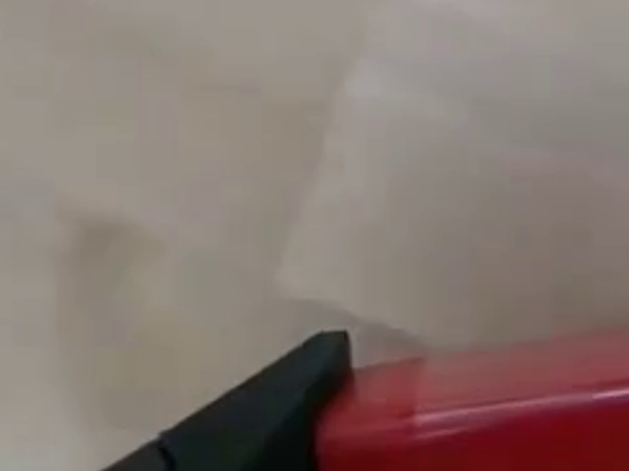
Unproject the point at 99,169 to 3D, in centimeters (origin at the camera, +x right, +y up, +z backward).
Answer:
(-3.2, 1.0, -14.1)

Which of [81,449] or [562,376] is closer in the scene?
[562,376]

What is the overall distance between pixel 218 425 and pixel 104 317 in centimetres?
6.5

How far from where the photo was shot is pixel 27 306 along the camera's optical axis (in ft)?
0.48

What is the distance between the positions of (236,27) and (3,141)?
4.1cm

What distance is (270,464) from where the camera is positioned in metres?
0.08

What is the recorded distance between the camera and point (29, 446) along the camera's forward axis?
5.86 inches

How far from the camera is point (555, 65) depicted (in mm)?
119

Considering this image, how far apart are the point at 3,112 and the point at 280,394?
79mm

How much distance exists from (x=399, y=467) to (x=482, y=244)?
0.05 meters

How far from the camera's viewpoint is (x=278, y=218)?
13.4cm

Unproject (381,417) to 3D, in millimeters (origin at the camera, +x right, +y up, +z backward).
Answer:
(7, -18, -84)

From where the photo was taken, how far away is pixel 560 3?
118 mm

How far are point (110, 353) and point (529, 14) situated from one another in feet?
0.28

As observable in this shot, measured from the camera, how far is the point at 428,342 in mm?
129

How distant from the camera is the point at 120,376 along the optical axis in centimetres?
14.3

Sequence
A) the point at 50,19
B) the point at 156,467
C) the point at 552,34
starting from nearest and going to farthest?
1. the point at 156,467
2. the point at 552,34
3. the point at 50,19

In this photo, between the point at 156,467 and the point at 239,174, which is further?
the point at 239,174

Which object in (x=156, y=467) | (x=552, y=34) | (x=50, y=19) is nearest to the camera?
(x=156, y=467)

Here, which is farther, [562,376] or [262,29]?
[262,29]

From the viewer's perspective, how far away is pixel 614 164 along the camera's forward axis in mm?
118

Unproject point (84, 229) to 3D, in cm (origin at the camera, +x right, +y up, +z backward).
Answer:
(-3.4, 0.1, -14.2)

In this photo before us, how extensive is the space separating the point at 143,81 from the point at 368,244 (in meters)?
0.04
